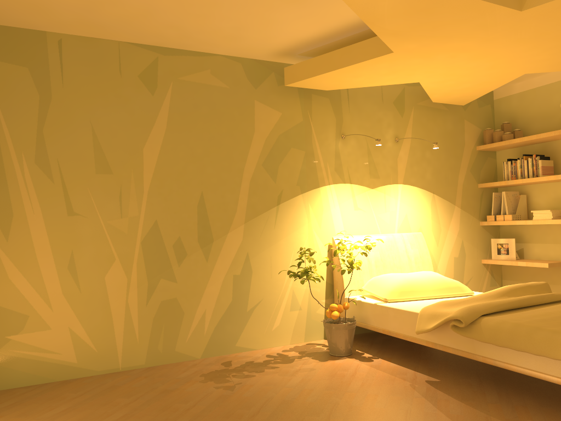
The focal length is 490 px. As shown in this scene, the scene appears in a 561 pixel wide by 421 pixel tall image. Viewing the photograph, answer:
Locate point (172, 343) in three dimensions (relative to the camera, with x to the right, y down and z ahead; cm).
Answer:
(-81, 100, 365)

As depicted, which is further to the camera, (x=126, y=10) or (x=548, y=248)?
(x=548, y=248)

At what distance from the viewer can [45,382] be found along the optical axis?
3262 millimetres

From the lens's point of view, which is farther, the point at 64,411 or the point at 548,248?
the point at 548,248

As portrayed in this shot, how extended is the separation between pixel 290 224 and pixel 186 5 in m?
1.90

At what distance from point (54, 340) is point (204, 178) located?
1556 mm

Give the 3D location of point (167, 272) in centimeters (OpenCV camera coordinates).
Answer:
(-85, 46, 366)

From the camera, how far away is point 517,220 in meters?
4.87

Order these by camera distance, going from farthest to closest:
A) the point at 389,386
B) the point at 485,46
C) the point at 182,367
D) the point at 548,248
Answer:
the point at 548,248
the point at 182,367
the point at 485,46
the point at 389,386

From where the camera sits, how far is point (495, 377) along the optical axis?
3.07 metres

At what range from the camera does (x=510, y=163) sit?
4.88 m

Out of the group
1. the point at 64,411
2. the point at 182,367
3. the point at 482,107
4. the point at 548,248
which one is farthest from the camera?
the point at 482,107

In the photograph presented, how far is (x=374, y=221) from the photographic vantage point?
4532mm

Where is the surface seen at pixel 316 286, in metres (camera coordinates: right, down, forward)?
(0.32, 0.67, 4.23)

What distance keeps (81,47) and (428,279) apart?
3167 millimetres

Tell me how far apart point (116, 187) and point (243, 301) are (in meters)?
1.32

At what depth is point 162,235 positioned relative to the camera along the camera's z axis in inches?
144

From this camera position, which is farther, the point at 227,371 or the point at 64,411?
the point at 227,371

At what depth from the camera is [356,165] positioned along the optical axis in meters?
4.47

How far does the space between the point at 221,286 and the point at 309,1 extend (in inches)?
85.6

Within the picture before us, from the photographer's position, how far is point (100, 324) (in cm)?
343

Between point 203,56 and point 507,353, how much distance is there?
2984 millimetres

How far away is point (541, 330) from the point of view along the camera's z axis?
2489mm
